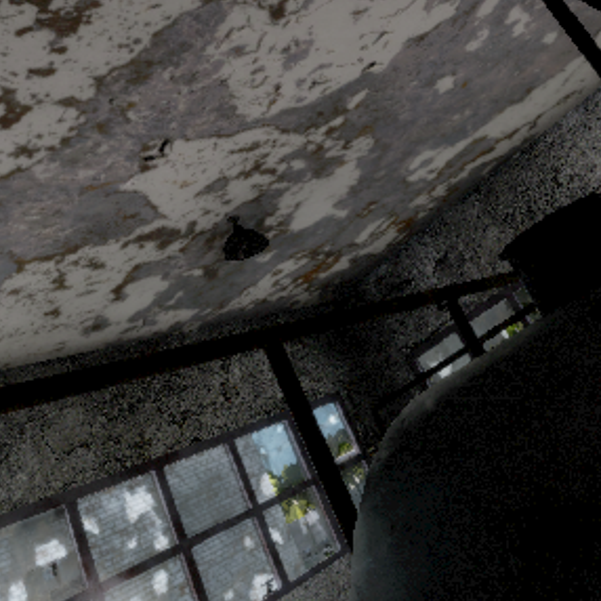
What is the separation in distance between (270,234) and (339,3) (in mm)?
4556

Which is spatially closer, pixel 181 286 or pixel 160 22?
pixel 160 22

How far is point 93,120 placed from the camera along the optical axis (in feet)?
18.7

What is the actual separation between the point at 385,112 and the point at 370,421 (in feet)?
24.4

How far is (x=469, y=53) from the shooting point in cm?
721

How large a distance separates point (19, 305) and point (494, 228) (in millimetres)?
7567

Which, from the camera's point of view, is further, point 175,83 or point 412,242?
point 412,242

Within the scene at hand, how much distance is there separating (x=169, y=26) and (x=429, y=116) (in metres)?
4.29

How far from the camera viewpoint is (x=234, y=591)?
121 feet

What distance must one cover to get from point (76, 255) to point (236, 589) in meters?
32.5

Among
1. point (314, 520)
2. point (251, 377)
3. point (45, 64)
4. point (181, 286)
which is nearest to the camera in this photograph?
point (45, 64)

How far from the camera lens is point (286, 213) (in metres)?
9.24

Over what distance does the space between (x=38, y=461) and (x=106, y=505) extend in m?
27.0

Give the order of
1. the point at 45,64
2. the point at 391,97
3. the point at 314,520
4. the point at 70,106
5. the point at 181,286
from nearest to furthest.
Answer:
the point at 45,64
the point at 70,106
the point at 391,97
the point at 181,286
the point at 314,520

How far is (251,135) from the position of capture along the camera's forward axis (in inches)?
274

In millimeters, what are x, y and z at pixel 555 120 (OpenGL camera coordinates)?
(4273, 2994, -10467)

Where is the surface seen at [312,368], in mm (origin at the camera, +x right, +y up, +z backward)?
(298, -1192, -13378)

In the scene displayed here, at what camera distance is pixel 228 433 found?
460 inches

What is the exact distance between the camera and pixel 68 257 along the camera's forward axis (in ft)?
25.6

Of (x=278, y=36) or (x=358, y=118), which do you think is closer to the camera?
(x=278, y=36)

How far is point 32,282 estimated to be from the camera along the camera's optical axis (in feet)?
26.3

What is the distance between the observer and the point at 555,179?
10725mm

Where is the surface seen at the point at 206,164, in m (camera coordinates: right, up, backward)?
(-0.96, 1.47, -7.15)
